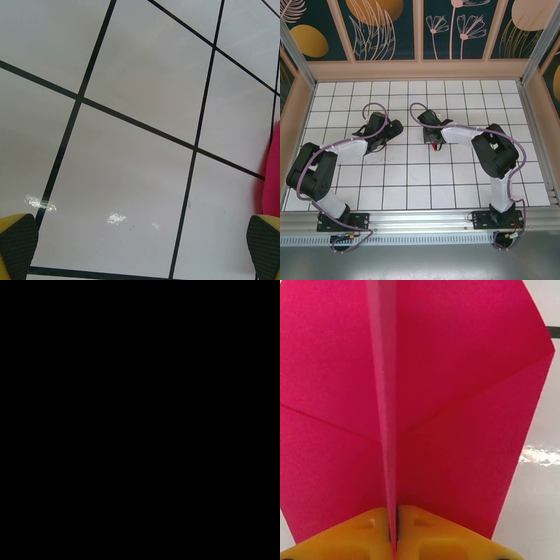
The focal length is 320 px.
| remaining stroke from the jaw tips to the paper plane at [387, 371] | 1.2 inches |
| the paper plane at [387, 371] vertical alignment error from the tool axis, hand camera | 1.4 inches up |
